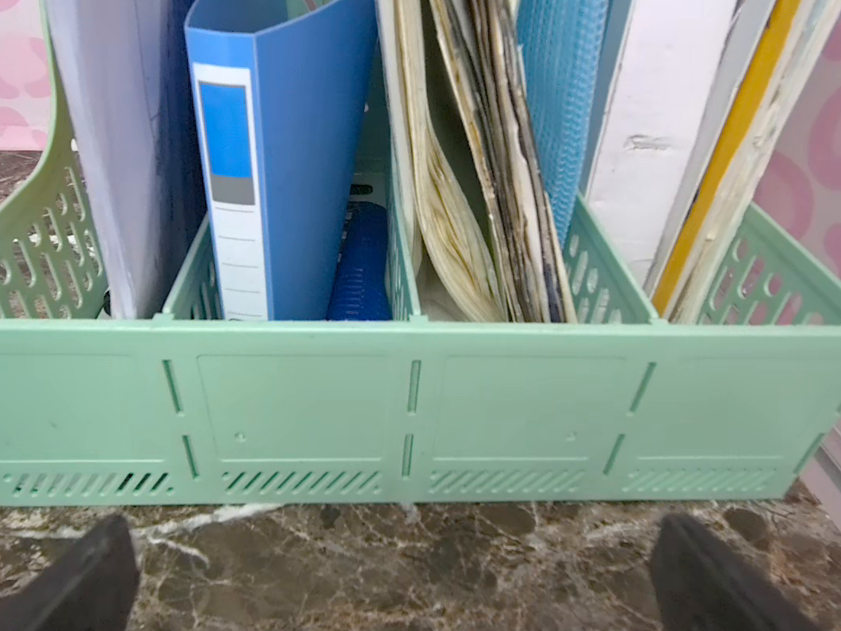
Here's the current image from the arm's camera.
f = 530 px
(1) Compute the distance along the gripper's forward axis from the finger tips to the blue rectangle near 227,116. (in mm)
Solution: About 86 mm.
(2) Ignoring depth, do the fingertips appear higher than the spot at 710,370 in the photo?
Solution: No.
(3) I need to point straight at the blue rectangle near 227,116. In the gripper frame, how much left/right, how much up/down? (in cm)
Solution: Go 4.8 cm to the left and 5.0 cm up.
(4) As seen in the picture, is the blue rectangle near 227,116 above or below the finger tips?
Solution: In the picture, the blue rectangle near 227,116 is above the finger tips.
